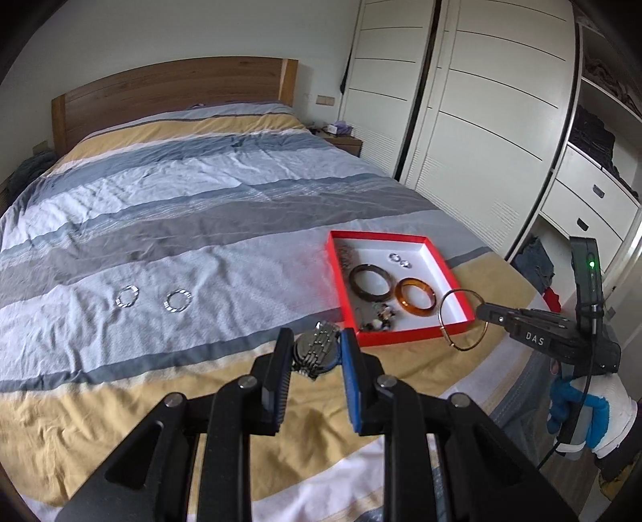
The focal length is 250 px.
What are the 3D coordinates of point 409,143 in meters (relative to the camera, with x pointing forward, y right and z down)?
(1.416, 0.618, -0.853)

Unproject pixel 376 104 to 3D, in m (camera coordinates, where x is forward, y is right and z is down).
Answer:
(1.512, 0.439, -1.244)

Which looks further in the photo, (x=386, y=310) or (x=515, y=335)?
(x=386, y=310)

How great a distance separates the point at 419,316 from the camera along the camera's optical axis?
36.2 cm

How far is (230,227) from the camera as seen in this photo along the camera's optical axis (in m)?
0.45

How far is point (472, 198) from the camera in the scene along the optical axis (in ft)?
3.70

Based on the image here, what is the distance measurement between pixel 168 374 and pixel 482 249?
2.362ft

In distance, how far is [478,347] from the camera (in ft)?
1.05

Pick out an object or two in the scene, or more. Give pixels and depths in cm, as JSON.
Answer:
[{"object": "bed", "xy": [161, 193], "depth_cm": 54.3}, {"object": "steel watch", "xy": [317, 349], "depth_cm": 11.5}]

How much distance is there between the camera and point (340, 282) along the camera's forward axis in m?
0.35

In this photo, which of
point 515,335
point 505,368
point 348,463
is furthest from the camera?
point 505,368

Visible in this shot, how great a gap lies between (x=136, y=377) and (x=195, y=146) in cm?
97.9

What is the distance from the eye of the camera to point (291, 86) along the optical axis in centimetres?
147.4

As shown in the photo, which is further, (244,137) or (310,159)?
(244,137)

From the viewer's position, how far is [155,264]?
0.35 meters

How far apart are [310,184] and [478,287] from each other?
1.667ft

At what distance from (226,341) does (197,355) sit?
4.2 cm

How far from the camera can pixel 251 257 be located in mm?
399
